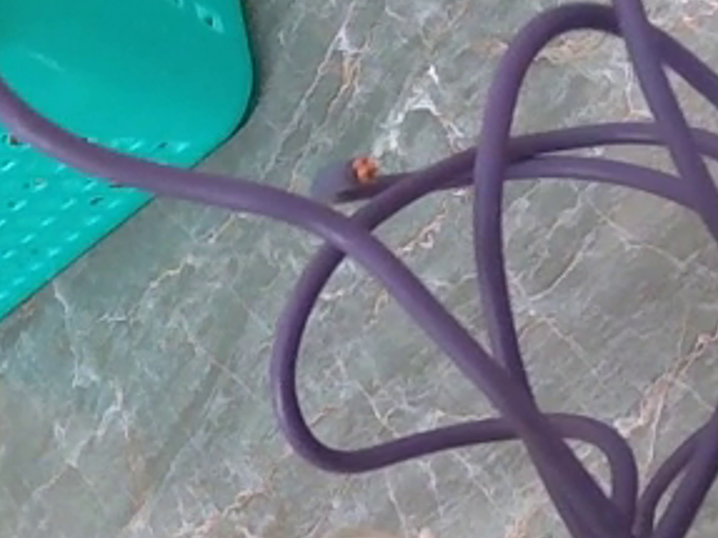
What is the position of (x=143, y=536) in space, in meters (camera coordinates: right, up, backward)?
(-0.060, -0.075, -0.275)

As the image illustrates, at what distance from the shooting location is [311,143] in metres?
0.246

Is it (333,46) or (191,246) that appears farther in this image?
(191,246)

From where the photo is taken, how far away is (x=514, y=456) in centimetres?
19.0

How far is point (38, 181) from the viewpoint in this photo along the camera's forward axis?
24.4 centimetres

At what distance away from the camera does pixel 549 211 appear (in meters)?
0.193

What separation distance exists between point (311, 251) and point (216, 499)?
0.230 feet

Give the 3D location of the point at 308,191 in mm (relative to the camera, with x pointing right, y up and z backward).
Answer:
(-12, 18, -244)

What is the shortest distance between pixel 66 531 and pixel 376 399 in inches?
5.32

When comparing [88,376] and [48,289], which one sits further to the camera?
[48,289]

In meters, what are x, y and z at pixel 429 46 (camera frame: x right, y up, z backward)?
(0.016, 0.049, -0.222)

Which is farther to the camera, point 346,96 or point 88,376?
point 88,376

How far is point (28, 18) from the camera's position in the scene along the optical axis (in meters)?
0.199

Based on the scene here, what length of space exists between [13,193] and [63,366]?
0.087m

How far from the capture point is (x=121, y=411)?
29.0cm

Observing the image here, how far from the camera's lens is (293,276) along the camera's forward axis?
24.4 cm

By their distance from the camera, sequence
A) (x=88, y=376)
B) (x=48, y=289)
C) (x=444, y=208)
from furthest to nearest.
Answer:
(x=48, y=289) → (x=88, y=376) → (x=444, y=208)

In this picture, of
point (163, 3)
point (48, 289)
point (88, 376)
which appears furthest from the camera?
point (48, 289)

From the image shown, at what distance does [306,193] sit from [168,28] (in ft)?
0.155

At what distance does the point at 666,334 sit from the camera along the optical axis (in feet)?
0.558

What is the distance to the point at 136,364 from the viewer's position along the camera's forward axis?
287 mm

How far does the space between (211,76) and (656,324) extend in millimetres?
126

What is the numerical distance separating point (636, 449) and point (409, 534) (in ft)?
0.192
